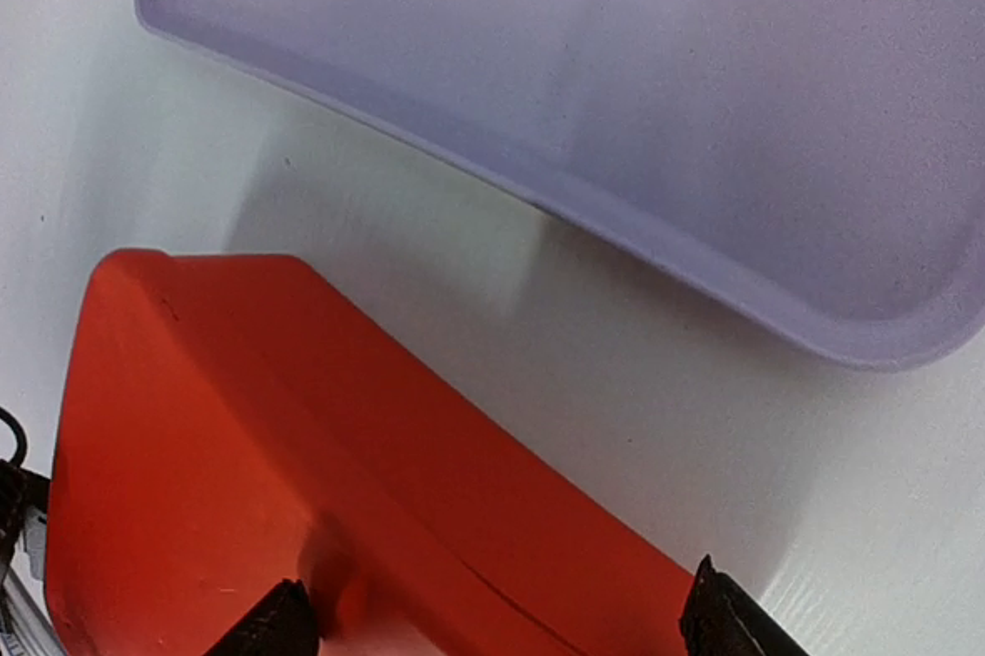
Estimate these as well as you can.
the tray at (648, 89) distance along gripper axis: 7.2 cm
the box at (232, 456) distance along gripper axis: 1.6 cm
the tray horizontal side vs hand: right
lateral gap from the fingertips to the box: 4.9 cm to the left
Own-frame vertical TCP shift toward the box: up
the tray offset above or below gripper aim (wrist camera): 8.2 cm up
